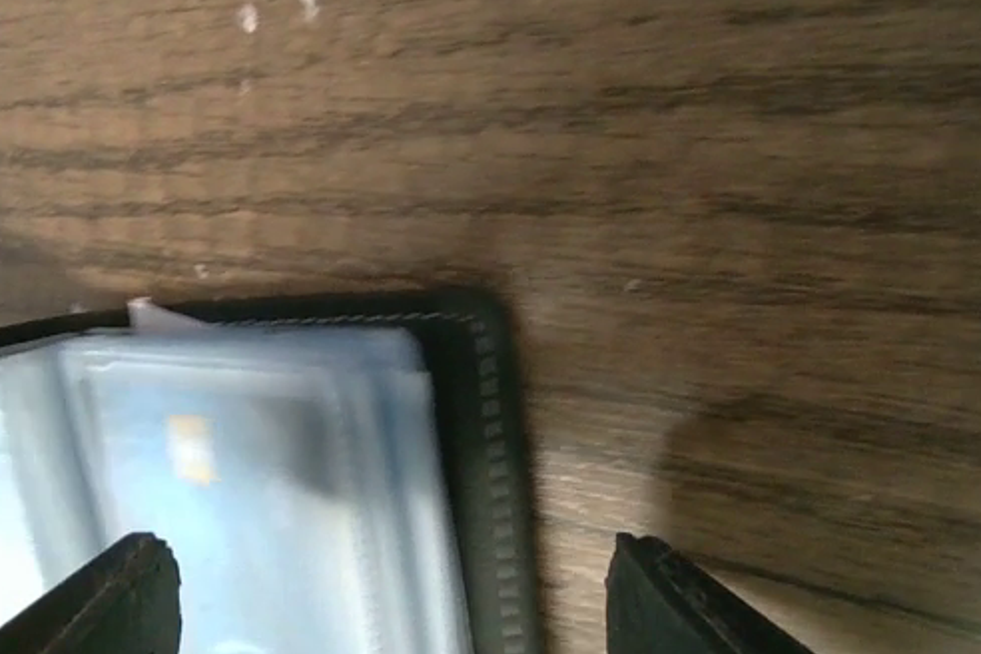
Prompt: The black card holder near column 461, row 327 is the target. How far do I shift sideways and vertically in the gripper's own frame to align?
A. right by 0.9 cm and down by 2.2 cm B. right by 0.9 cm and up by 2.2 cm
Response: B. right by 0.9 cm and up by 2.2 cm

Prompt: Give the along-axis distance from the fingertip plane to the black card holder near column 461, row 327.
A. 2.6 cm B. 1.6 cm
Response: A. 2.6 cm

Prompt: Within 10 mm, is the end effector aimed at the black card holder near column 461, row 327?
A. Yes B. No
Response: B. No

